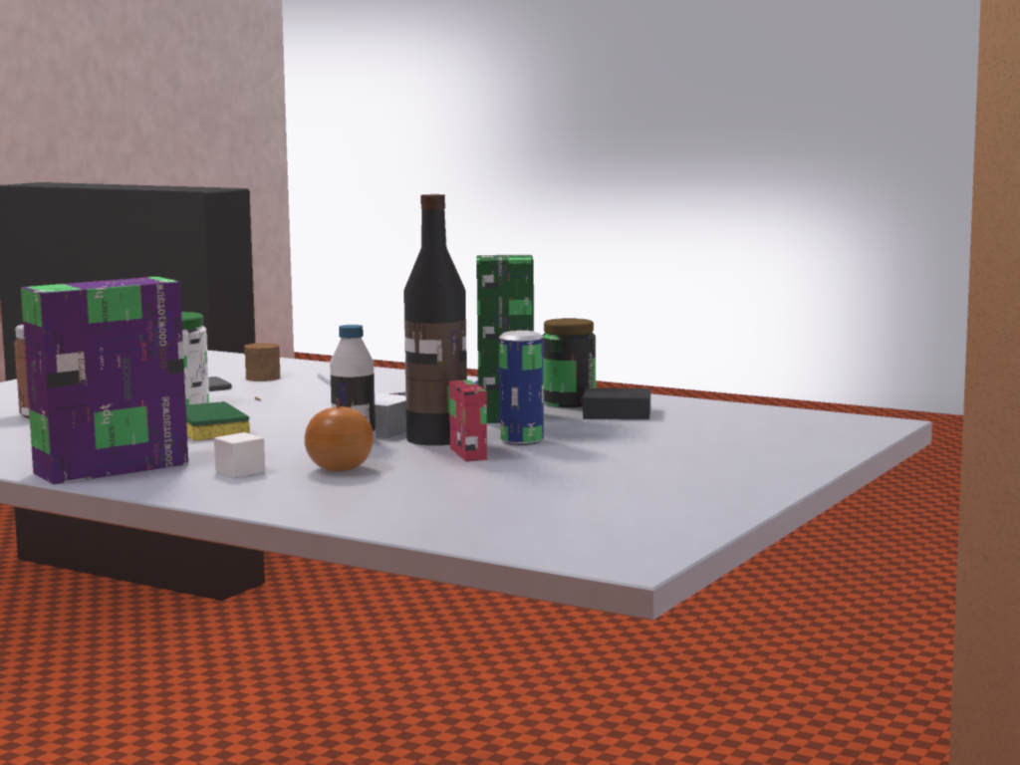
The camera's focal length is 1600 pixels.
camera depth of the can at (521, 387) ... 1.93 m.
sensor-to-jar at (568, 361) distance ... 2.15 m.
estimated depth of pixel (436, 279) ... 1.92 m.
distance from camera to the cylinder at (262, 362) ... 2.39 m.
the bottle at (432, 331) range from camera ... 1.92 m.
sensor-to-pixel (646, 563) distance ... 1.46 m.
